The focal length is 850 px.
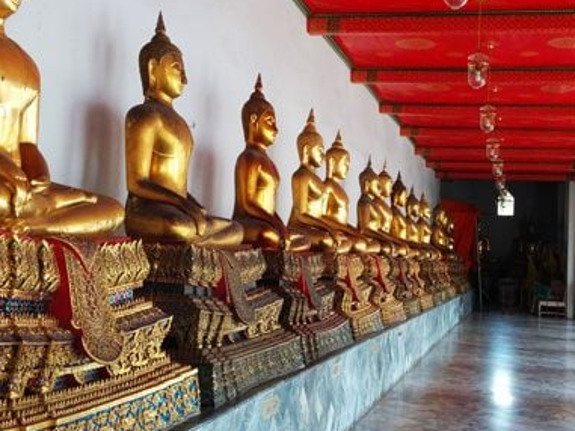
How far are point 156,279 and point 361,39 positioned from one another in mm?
6396

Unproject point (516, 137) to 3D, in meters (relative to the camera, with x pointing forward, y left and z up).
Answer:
(14.56, -4.00, 1.35)

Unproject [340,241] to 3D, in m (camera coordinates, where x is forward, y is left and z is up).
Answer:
(6.10, -0.38, -0.19)

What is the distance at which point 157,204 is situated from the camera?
11.7ft

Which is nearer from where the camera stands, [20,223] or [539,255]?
[20,223]

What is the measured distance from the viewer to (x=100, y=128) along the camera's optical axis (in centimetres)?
421

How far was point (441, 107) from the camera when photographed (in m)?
12.5

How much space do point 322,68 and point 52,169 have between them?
209 inches

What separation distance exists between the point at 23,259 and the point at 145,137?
1.62 m

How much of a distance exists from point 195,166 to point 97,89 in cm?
137

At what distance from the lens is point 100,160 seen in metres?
4.26

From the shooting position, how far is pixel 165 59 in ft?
12.7

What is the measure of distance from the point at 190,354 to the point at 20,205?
103 centimetres

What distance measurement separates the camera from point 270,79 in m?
6.89

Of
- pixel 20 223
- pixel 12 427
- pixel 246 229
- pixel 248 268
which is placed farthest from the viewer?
pixel 246 229

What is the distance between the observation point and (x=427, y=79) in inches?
401

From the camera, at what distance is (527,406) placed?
20.0 feet

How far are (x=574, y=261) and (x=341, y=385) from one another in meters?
15.3

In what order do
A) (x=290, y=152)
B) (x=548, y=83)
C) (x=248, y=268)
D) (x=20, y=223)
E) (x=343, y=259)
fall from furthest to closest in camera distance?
1. (x=548, y=83)
2. (x=290, y=152)
3. (x=343, y=259)
4. (x=248, y=268)
5. (x=20, y=223)

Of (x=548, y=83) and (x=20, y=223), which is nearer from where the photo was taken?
(x=20, y=223)

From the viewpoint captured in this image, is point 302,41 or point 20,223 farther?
point 302,41

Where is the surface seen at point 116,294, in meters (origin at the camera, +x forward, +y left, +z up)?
(2.74, 0.54, -0.25)

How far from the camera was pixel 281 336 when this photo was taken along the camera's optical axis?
4.08 m
